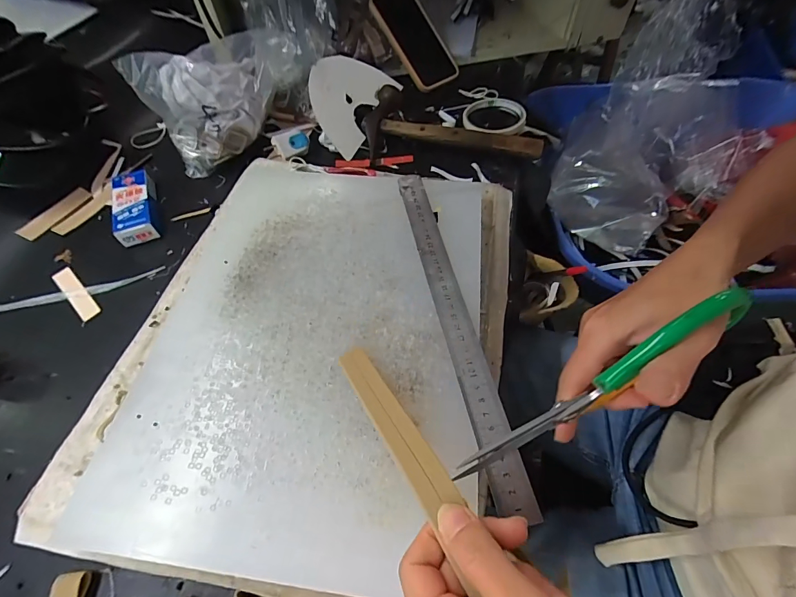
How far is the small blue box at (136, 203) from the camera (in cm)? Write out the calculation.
Edges: (128, 172), (139, 244)
Real size ≈ 8.7 cm
Size in the image = √((139 - 128)² + (244 - 172)²) = 73 px
Focal length ≈ 380 px
Distance = focal length · real size / size in the image = 380 · 8.7 / 73 = 45.3 cm
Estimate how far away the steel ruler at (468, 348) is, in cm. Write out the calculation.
Edges: (419, 177), (521, 516)
Real size ≈ 29.6 cm
Size in the image = √((521 - 419)² + (516 - 177)²) = 354 px
Distance = focal length · real size / size in the image = 380 · 29.6 / 354 = 31.8 cm
